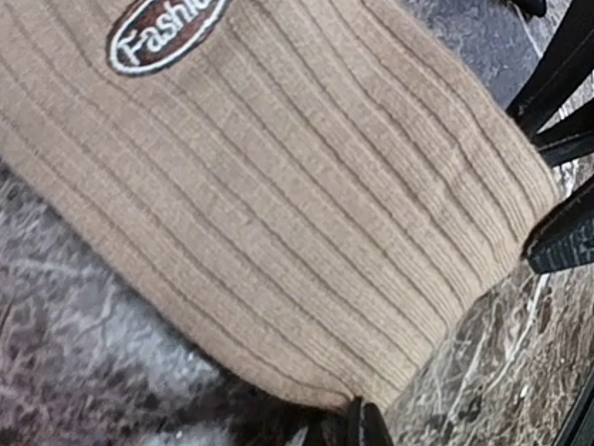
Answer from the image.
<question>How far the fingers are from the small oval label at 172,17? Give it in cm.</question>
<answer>9 cm.</answer>
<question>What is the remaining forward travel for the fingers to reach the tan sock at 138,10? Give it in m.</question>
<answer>Around 0.03 m forward.</answer>
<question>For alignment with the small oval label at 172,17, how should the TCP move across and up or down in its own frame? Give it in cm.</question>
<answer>You'd move 3 cm left and 8 cm up.</answer>
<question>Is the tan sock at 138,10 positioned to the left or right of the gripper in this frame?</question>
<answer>For the tan sock at 138,10, it's left.</answer>
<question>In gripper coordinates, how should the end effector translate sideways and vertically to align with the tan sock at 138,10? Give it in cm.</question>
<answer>Move the gripper 4 cm left and 8 cm up.</answer>
